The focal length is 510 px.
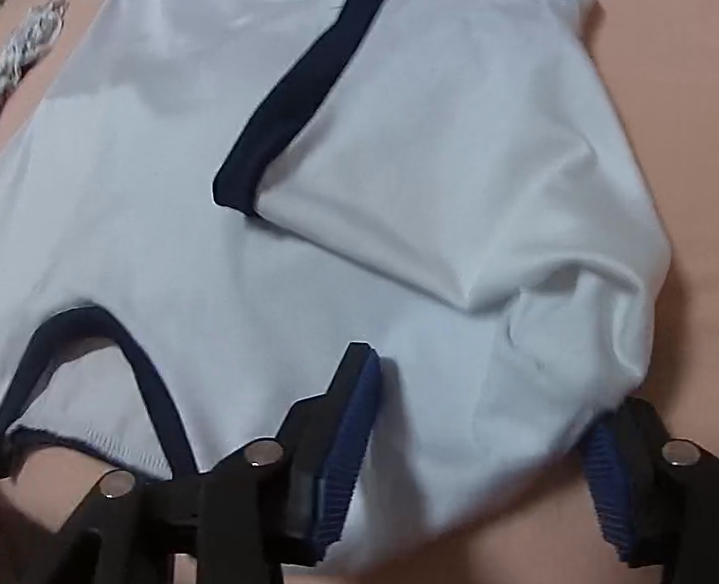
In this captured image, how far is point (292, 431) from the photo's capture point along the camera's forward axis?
0.094m

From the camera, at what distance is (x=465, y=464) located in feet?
0.360

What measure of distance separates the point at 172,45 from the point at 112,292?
0.176m

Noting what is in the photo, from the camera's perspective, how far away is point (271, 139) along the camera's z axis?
0.521 ft

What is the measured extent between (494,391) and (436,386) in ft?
0.053

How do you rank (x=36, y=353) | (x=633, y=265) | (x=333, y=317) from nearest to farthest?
(x=633, y=265), (x=333, y=317), (x=36, y=353)

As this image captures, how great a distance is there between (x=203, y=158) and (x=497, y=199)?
122mm

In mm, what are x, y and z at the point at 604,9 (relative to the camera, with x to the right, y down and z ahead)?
(91, -109, 158)

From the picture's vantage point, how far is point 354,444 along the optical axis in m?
0.102

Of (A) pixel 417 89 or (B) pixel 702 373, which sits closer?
(B) pixel 702 373

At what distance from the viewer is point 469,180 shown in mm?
131

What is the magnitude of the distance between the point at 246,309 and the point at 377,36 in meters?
0.103

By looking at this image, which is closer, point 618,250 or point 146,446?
point 618,250

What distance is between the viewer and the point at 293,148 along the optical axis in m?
0.158

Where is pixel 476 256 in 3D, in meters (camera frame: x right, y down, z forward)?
(0.029, -0.009, 0.123)

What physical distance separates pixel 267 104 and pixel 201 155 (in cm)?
4.4

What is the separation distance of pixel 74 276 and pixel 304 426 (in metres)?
0.165

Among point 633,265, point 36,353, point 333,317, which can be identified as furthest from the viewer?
point 36,353

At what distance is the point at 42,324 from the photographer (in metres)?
0.204

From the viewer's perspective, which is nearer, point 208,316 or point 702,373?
point 702,373

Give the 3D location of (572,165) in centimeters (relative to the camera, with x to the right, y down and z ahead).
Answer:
(5.4, -3.2, 12.0)

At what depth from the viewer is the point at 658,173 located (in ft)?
0.414

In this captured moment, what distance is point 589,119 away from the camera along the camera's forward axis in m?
0.127
